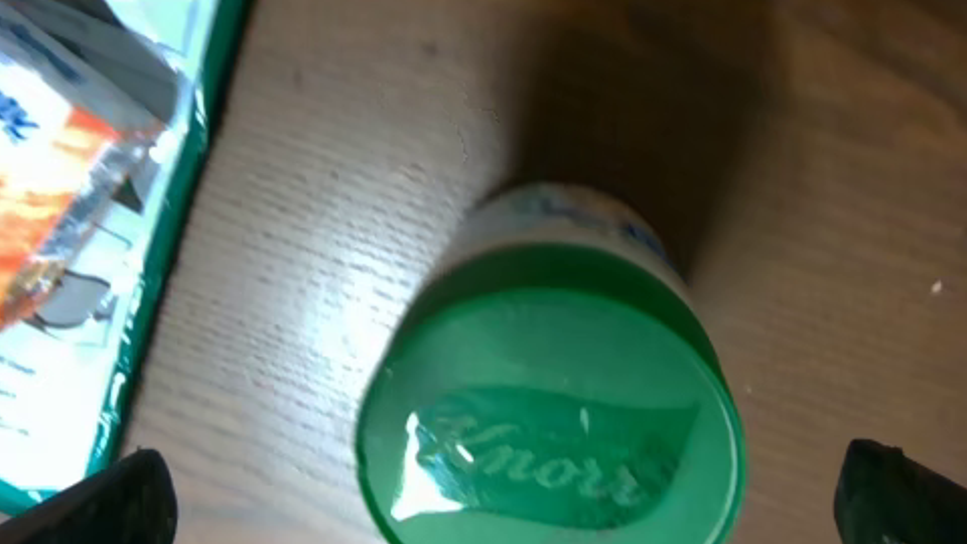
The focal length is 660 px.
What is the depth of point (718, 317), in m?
0.18
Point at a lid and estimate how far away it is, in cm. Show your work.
Pixel: (550, 456)
Edges: (369, 508), (716, 372)
Size in pixels = sqrt((716 - 369)^2 + (508 - 372)^2) = 373 px
Physical size ≈ 6.3 cm
Distance = focal length * physical size / size in pixels = 660 * 6.3 / 373 = 11.1 cm
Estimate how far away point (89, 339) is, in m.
0.20
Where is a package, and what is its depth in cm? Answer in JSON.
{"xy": [5, 140], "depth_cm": 14.9}
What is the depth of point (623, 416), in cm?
10.4
